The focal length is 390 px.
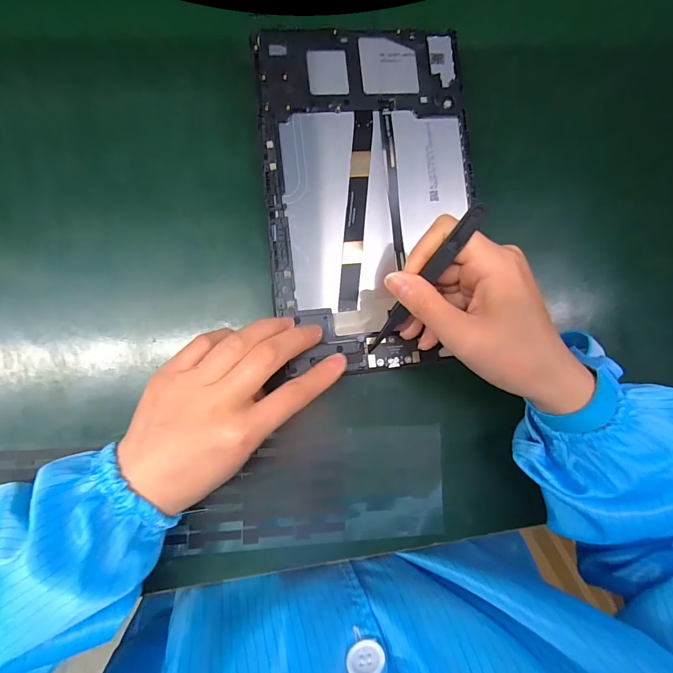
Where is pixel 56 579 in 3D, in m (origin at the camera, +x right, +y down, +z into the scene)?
(-0.133, 0.116, 0.188)

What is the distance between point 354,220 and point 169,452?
189 mm

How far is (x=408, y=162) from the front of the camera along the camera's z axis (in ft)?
0.92

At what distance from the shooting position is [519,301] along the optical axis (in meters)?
0.21

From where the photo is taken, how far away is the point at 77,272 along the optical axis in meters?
0.27

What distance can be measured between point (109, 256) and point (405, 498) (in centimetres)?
28.0

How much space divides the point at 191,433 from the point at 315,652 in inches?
5.18

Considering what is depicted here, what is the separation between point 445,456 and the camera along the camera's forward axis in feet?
0.99

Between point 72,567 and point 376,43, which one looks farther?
point 376,43

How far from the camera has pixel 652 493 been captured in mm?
220

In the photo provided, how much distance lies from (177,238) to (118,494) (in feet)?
0.55

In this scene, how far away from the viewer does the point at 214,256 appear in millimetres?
281

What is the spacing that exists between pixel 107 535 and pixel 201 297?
15.4cm

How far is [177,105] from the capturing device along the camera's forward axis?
28.6 cm

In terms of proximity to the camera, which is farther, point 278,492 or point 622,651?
point 278,492

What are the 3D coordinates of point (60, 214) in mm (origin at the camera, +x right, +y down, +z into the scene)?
(-191, -84, 272)

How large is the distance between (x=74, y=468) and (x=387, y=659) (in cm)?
19.8

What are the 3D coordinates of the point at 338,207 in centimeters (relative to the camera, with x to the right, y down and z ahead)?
(0.2, -9.1, 27.3)

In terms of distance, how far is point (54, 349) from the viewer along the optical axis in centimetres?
26.8

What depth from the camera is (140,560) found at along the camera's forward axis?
0.22m

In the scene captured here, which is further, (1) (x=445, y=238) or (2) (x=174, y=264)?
(2) (x=174, y=264)
